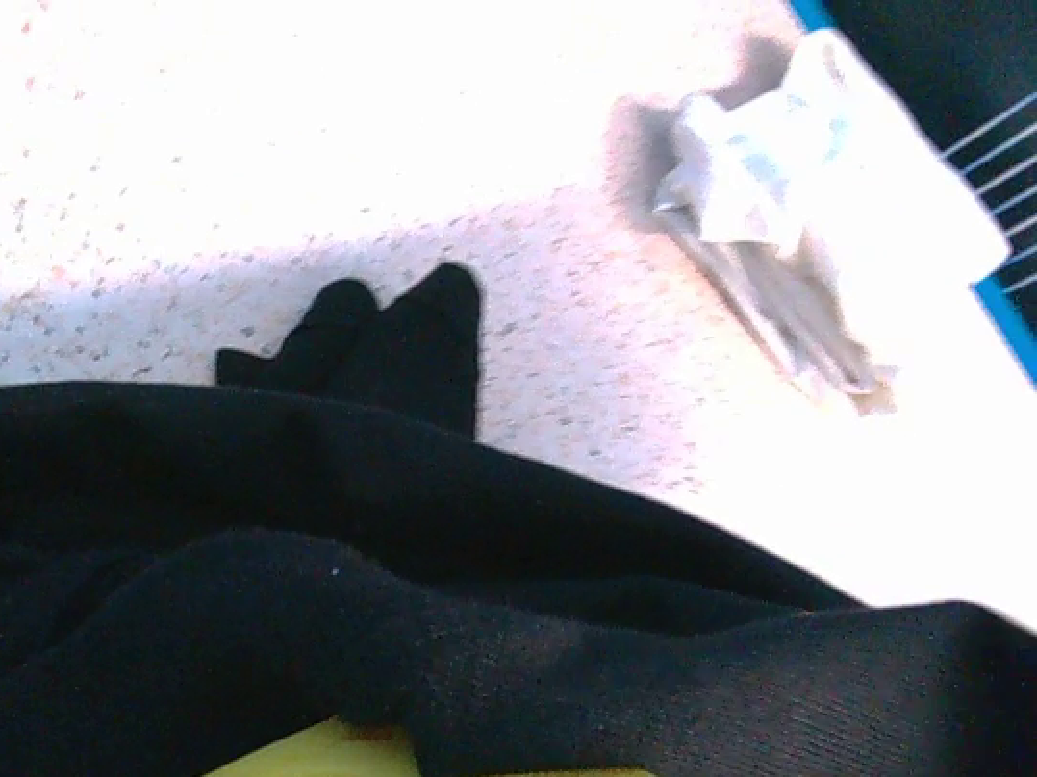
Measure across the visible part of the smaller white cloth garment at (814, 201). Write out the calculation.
True size ~ 14.5 cm
Opposite edges: (737, 107), (918, 327)
Apparent size = sqrt((918 - 737)**2 + (327 - 107)**2) = 285 px
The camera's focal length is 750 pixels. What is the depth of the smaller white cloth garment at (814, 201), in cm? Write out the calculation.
Distance from the camera = focal length * true size / apparent size = 750 * 14.5 / 285 = 38.2 cm
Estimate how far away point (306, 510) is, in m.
0.161
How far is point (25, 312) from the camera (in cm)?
22.2
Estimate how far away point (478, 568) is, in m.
0.158
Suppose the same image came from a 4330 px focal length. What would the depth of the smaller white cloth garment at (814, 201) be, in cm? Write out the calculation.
Distance from the camera = focal length * true size / apparent size = 4330 * 14.5 / 285 = 220.3 cm
